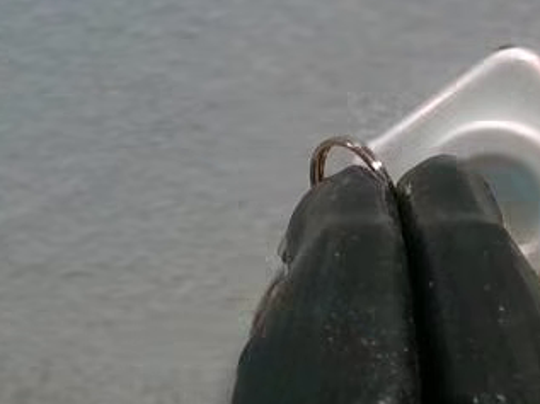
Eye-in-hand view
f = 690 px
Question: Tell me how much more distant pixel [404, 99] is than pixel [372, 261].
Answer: approximately 5.4 centimetres

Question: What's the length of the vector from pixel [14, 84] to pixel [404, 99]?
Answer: approximately 8.5 centimetres

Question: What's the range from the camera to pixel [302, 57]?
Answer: approximately 12.8 centimetres

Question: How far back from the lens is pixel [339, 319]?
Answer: approximately 6.2 centimetres

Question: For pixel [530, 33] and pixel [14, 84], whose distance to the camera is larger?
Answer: pixel [14, 84]

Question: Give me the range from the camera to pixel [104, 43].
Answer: approximately 14.3 centimetres

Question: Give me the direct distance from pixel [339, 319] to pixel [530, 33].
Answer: approximately 7.3 centimetres

